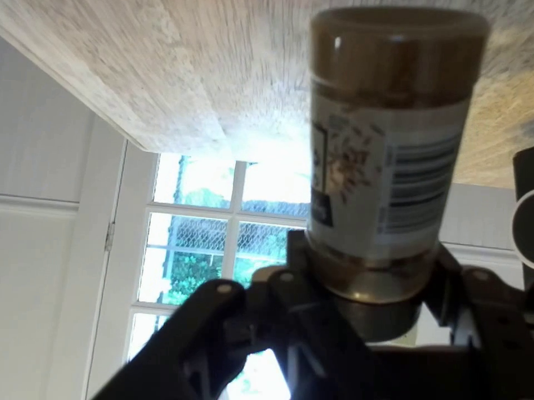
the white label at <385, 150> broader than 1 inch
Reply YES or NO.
YES
